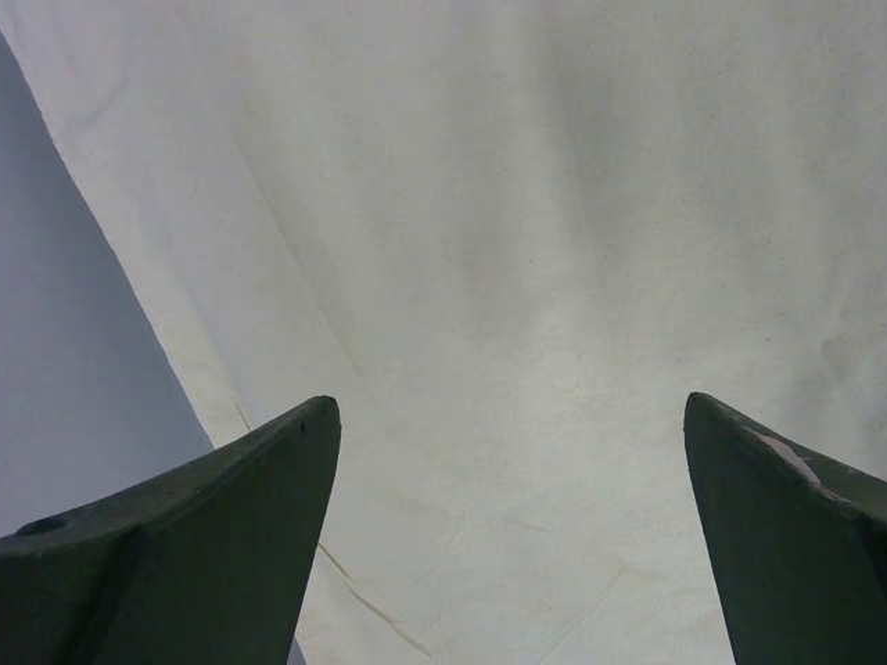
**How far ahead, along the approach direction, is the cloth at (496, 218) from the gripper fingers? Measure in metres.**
0.090 m

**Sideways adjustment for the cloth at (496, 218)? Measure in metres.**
0.005 m left

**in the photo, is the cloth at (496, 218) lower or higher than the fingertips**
higher

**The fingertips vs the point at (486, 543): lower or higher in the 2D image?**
higher

